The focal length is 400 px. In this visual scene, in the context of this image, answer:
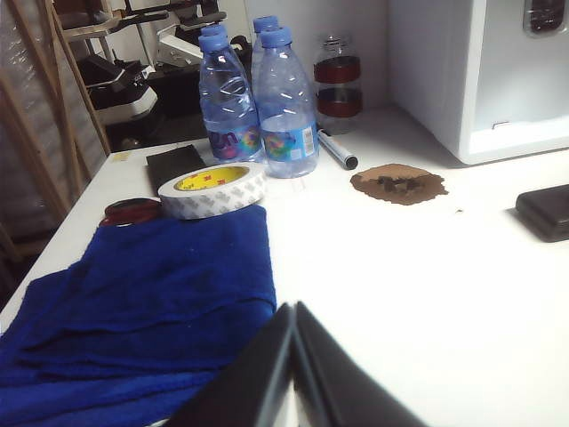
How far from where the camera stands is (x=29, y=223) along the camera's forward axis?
62.95 inches

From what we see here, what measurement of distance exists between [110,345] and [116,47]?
3473 millimetres

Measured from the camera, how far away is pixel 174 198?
0.403 meters

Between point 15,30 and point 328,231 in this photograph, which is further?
point 15,30

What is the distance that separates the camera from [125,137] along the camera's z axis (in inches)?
90.46

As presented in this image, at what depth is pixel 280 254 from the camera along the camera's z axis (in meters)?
0.373

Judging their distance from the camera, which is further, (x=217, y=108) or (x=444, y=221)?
(x=217, y=108)

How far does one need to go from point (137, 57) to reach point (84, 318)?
3448 mm

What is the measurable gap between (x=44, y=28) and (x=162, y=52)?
1.954 metres

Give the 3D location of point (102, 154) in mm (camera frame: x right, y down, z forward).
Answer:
(-923, -295, 1975)

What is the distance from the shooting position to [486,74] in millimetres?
438

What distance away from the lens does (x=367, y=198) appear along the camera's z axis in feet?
1.416

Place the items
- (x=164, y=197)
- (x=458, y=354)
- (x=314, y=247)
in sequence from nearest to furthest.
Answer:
(x=458, y=354), (x=314, y=247), (x=164, y=197)

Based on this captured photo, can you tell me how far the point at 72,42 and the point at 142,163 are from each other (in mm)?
2314

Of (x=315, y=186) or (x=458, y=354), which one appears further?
(x=315, y=186)

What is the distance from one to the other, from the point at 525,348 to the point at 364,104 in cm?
46.8

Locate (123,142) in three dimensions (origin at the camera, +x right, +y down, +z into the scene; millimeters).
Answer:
(-935, -398, 2239)

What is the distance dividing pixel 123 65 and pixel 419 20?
271.3cm

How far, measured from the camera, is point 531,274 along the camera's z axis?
12.13 inches

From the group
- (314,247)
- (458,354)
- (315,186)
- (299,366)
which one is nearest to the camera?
(299,366)

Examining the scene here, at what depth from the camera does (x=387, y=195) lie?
0.431m

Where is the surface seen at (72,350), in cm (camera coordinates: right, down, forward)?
(-14.8, 9.1, 27.3)

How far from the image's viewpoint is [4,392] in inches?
9.87
